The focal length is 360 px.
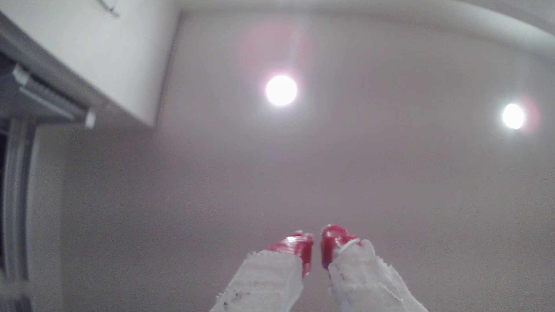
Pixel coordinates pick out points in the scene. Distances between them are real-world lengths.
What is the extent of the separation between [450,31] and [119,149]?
38.01 inches

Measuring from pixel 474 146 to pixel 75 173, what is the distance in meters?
1.088

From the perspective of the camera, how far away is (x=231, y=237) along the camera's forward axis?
0.803 m

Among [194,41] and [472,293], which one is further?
[194,41]

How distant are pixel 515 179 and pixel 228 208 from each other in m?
0.744

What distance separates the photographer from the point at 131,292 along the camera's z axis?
2.617 ft

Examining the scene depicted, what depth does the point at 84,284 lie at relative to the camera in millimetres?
809

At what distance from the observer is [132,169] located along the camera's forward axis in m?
0.842

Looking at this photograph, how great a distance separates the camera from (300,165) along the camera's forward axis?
815 mm

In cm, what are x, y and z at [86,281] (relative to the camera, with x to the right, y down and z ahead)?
(-59.0, 34.2, 81.0)

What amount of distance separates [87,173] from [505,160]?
113.6cm

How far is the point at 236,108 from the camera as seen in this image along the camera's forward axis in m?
0.845

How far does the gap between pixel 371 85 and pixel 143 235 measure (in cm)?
67.6

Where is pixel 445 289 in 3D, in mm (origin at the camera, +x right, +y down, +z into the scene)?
(375, 306, 743)

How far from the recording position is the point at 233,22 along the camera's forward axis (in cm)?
88.4

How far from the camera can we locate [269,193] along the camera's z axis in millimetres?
811

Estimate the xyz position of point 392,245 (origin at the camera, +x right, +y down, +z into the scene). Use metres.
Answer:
(0.232, 0.189, 0.772)

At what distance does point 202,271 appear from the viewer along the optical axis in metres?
0.795

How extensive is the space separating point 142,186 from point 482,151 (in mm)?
864
